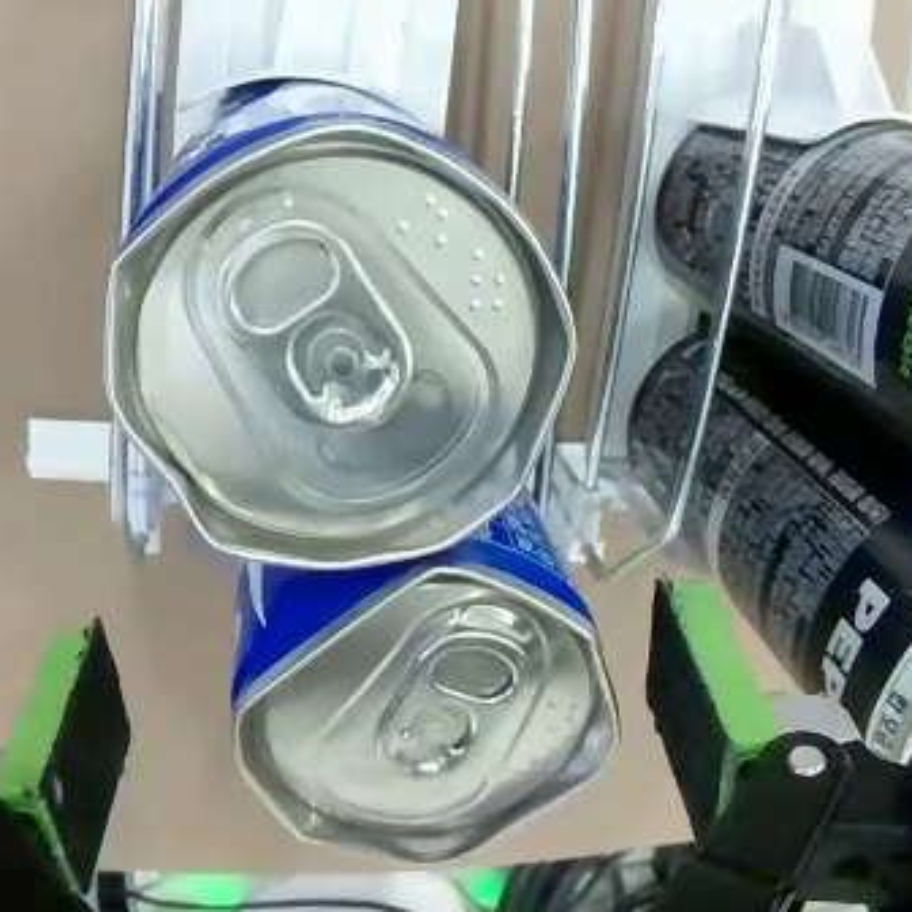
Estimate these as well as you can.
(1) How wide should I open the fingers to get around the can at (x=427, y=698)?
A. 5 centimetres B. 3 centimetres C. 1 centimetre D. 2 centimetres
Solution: A
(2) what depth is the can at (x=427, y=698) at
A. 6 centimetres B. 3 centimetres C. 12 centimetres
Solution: C
